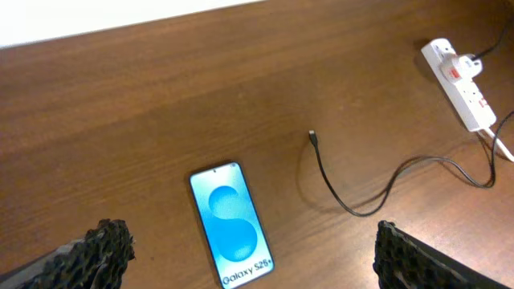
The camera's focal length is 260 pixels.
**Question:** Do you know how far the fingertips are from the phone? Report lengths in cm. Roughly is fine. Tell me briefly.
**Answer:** roughly 27 cm

